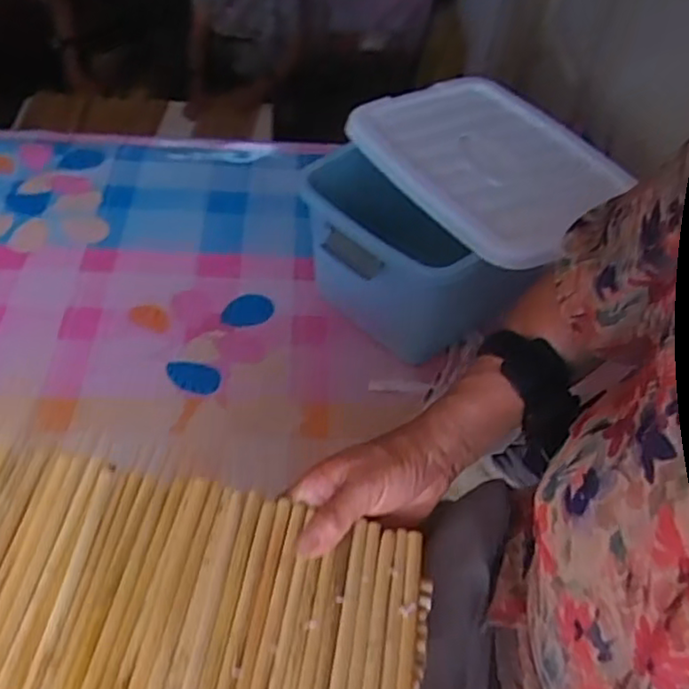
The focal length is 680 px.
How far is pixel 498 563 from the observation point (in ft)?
1.425

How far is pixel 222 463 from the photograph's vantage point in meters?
0.886

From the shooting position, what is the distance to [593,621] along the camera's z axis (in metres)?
0.309

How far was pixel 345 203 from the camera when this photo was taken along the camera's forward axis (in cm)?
88.7

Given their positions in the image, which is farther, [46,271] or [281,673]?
[46,271]

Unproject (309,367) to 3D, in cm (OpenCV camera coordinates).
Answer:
(-5.2, 3.4, 100.1)

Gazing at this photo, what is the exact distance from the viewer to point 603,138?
45.51 inches

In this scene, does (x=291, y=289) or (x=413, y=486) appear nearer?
(x=413, y=486)

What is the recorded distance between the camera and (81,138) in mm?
1234

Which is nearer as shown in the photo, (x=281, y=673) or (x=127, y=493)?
(x=281, y=673)

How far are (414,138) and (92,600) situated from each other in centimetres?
76.1

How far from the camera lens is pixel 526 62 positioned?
5.620 feet

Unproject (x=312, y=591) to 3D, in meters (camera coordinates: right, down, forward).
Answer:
(-0.018, 0.141, 0.385)

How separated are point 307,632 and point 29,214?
100.2 cm

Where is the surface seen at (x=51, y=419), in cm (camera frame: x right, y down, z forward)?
(-40.8, 10.5, 94.1)

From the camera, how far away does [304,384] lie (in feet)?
3.199

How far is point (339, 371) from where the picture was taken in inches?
39.18

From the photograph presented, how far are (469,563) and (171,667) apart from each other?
191 mm

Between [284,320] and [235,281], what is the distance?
0.359ft

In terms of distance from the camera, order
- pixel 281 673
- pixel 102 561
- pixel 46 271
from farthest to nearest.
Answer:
pixel 46 271 → pixel 102 561 → pixel 281 673

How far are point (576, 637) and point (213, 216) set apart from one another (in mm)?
1022

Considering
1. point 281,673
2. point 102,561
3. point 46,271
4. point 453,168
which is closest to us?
point 281,673

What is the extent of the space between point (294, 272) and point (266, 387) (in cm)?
23.8
